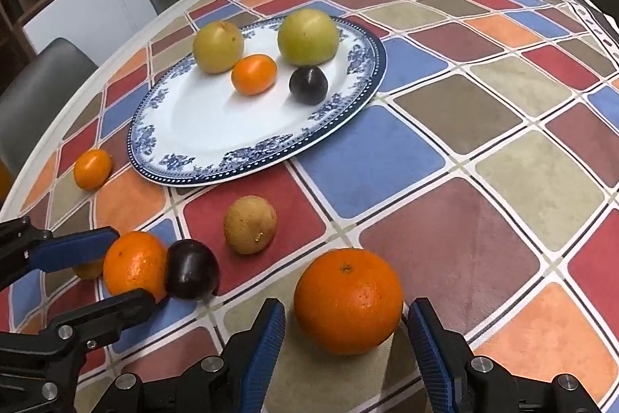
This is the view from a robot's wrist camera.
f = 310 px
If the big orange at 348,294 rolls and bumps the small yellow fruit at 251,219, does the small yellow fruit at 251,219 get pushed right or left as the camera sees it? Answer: Left
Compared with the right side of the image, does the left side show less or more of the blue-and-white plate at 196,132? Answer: More
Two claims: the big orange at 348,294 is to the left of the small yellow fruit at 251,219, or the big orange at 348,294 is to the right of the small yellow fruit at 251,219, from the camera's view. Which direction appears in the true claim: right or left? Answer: Right
